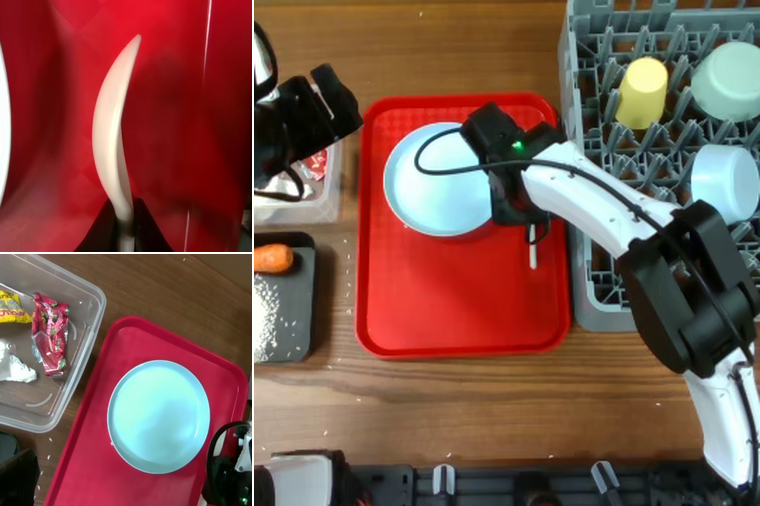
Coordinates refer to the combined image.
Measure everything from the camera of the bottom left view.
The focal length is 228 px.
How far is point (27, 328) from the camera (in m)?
0.332
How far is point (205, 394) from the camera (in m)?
0.410
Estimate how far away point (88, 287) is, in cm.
27.7
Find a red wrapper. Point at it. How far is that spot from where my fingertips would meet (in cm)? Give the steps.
Where the fingertips would meet: pixel (147, 461), depth ≈ 9.5 cm
Red wrapper: pixel (50, 331), depth ≈ 32.8 cm
Ahead = object depth - fingertip depth = 32.8 - 9.5 = 23.3 cm
Right of the fingertips ≈ -14.3 cm
Down from the fingertips ≈ -10.5 cm
Straight-line distance = sqrt(ahead^2 + right^2 + down^2) = sqrt(23.3^2 + (-14.3)^2 + (-10.5)^2) = 29.3 cm
